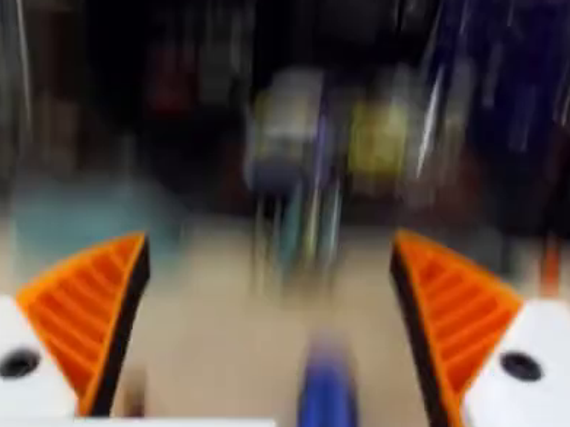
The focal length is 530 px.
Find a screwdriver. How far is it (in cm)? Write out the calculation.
Pixel: (325, 408)
Opposite edges: (298, 407), (358, 409)
Apparent size = √((358 − 298)² + (409 − 407)²) = 60 px
Actual size ≈ 5.3 cm
Distance from the camera = focal length × actual size / apparent size = 530 × 5.3 / 60 = 46.8 cm
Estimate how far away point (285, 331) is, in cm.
62.6
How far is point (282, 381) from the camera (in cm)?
55.0
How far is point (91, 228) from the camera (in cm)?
70.8
